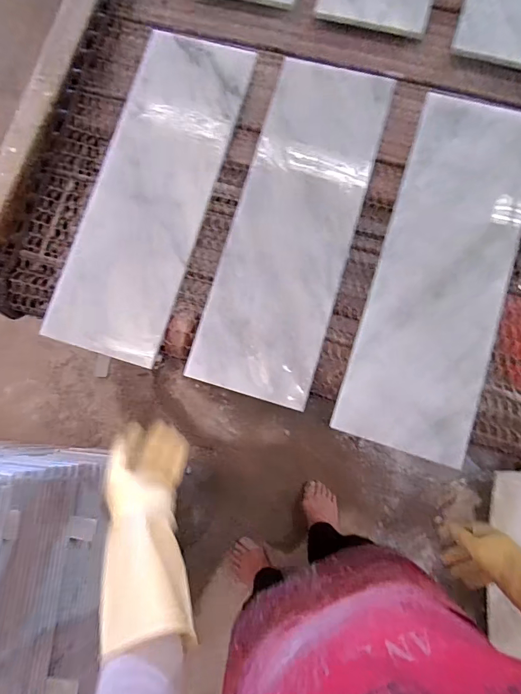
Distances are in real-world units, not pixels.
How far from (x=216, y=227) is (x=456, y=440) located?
0.41 m

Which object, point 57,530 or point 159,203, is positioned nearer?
point 159,203

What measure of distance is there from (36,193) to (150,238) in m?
0.20

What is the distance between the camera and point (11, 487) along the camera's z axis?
61.1 cm

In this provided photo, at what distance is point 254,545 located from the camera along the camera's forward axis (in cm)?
122.1

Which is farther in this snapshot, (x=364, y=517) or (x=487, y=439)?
(x=364, y=517)

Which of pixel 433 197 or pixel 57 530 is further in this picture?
pixel 57 530

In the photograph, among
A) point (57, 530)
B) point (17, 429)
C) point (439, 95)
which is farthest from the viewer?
point (17, 429)

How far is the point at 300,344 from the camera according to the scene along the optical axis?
517 millimetres

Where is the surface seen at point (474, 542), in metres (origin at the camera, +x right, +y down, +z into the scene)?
(0.309, 0.282, 0.595)

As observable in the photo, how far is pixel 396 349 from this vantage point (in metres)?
0.51

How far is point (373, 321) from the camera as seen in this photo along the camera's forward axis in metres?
0.52

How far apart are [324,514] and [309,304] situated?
2.873 feet

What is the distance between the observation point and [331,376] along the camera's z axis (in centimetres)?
53.0

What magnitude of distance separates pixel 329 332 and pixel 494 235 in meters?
0.24

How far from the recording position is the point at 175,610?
40.0 centimetres

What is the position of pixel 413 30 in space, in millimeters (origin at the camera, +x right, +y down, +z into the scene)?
(225, -466, 607)

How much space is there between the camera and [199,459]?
1302mm

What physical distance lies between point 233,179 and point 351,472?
0.96m

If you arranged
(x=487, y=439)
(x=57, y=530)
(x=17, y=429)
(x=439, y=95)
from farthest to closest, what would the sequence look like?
(x=17, y=429), (x=57, y=530), (x=439, y=95), (x=487, y=439)

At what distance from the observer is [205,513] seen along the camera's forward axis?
4.137 feet

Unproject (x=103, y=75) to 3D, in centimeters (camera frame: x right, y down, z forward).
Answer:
(-23.9, -41.3, 62.7)

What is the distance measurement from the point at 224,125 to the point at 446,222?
334mm
